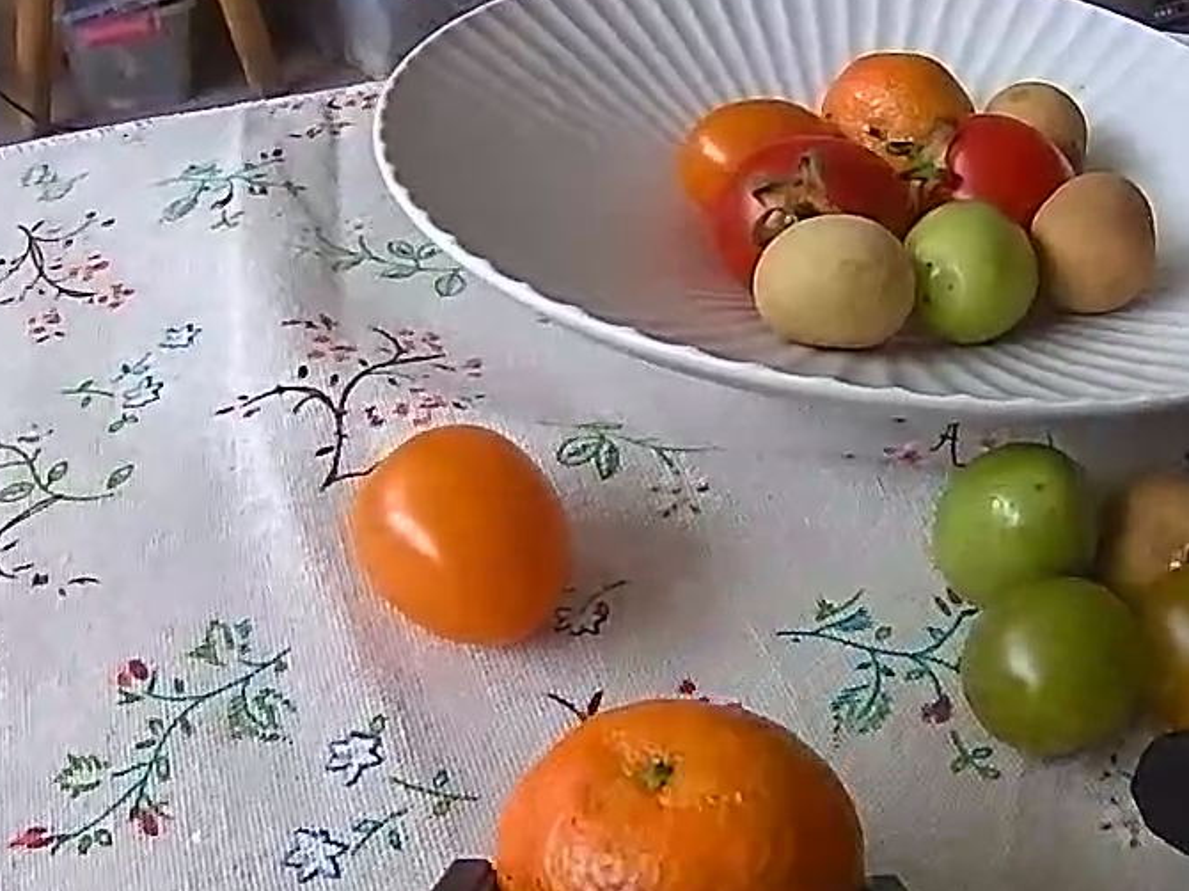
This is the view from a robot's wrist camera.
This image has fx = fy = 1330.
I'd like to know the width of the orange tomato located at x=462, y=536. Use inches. approx. 1.4 in
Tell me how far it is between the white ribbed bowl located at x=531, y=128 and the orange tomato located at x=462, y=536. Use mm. approx. 123 mm
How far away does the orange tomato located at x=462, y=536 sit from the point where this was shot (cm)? approx. 19.2 cm
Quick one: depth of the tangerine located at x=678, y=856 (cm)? approx. 12.9 cm
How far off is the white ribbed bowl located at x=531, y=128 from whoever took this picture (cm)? approx. 27.4 cm
